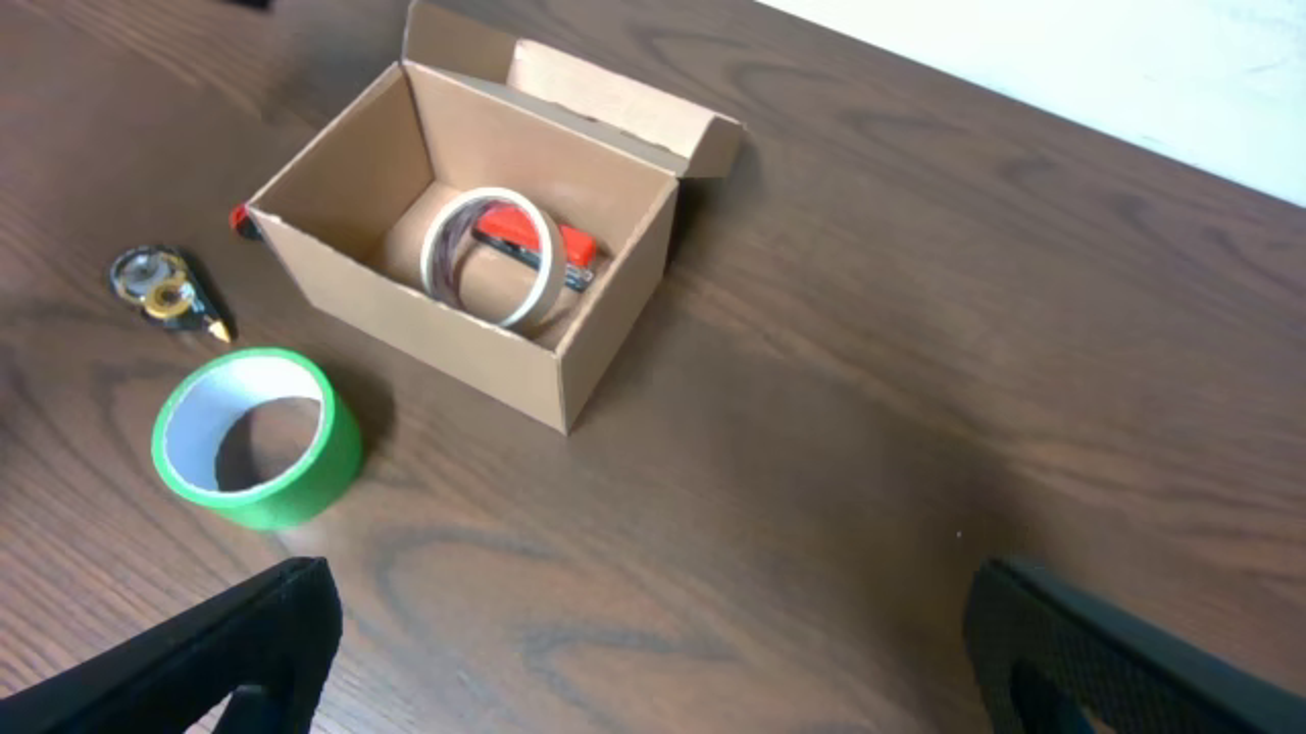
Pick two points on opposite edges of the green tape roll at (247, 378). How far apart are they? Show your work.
Actual size ≈ 9.8 cm
Edge pixels: (202, 369), (308, 519)
Size in the image = sqrt((308 - 202)^2 + (519 - 369)^2) = 184 px
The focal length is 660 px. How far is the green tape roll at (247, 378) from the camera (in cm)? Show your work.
Depth = focal length * actual size / size in the image = 660 * 9.8 / 184 = 35.2 cm
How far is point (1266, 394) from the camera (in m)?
0.450
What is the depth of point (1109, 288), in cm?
48.4
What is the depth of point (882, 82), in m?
0.573
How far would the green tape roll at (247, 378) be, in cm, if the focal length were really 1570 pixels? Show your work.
Depth = focal length * actual size / size in the image = 1570 * 9.8 / 184 = 83.6 cm
